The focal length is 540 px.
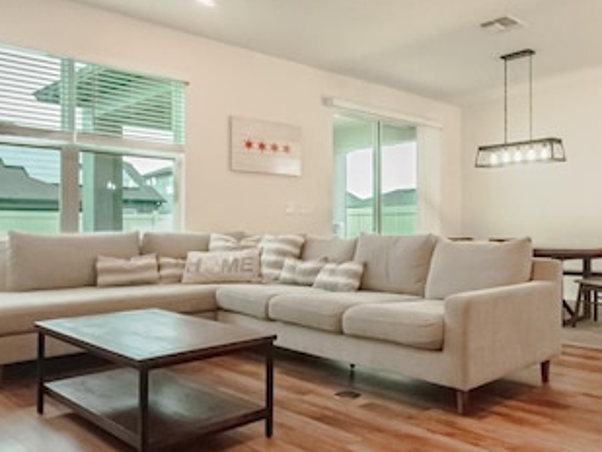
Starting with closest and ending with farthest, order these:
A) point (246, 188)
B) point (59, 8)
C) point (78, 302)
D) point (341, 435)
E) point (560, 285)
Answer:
point (341, 435) → point (560, 285) → point (78, 302) → point (59, 8) → point (246, 188)

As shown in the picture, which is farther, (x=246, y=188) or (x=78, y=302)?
(x=246, y=188)

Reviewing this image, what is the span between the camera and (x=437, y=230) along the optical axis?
761cm

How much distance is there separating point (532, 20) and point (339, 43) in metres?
1.88

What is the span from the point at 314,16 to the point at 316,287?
230 cm

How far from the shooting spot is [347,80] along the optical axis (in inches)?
258

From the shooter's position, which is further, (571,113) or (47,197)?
(571,113)

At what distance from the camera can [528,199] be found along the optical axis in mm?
6942

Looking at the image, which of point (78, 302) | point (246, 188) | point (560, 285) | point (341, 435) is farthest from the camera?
point (246, 188)

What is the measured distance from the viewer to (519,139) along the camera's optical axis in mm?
7021

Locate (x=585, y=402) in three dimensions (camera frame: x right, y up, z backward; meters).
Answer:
(1.59, -0.99, -2.80)

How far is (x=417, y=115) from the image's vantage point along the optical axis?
723cm

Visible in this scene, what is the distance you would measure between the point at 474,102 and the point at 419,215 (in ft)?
6.02

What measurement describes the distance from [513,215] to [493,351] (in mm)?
4781

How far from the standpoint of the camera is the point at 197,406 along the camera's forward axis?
9.27 ft

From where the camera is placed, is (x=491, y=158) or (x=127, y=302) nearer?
(x=127, y=302)

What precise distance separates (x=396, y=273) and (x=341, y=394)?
42.8 inches

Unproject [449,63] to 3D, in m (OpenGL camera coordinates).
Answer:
(1.66, 1.81, -5.76)

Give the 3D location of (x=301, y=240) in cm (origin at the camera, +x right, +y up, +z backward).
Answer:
(4, -13, -496)

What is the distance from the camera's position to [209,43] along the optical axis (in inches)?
218

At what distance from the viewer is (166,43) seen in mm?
5285

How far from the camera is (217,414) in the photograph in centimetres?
267

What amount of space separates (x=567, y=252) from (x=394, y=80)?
10.1 ft
